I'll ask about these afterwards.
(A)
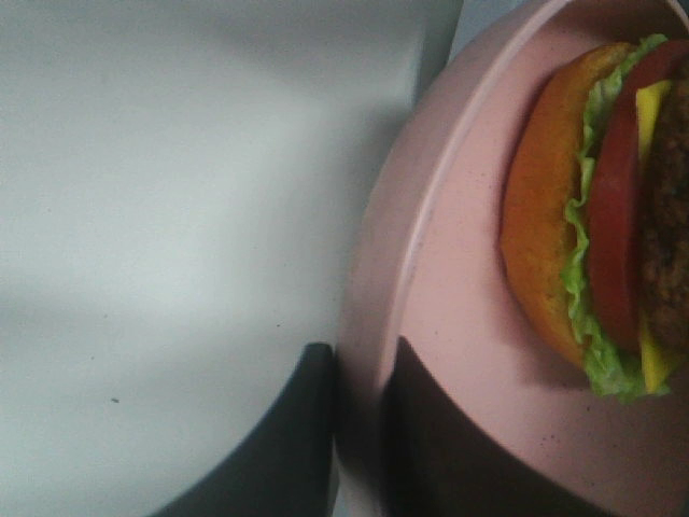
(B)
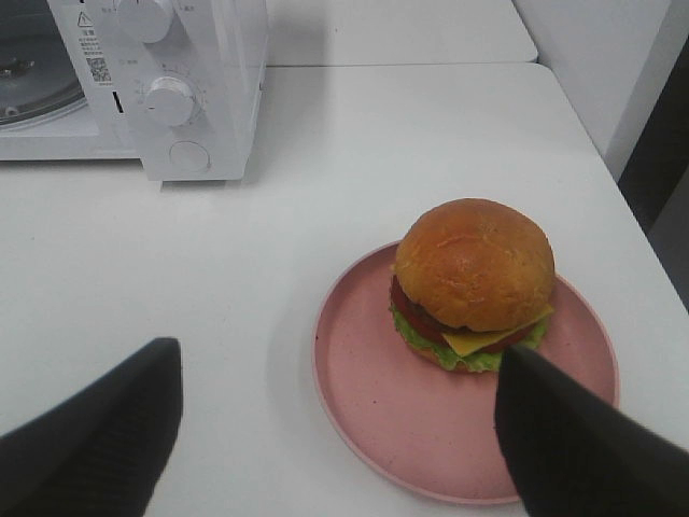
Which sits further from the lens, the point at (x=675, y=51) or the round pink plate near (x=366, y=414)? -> The point at (x=675, y=51).
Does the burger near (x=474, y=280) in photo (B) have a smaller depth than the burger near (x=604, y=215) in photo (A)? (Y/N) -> N.
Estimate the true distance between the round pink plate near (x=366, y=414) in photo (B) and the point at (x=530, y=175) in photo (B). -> Around 11.6 inches.
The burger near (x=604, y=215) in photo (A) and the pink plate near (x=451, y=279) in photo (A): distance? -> Around 1.5 inches.
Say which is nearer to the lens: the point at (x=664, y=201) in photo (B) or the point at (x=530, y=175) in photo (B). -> The point at (x=530, y=175) in photo (B).
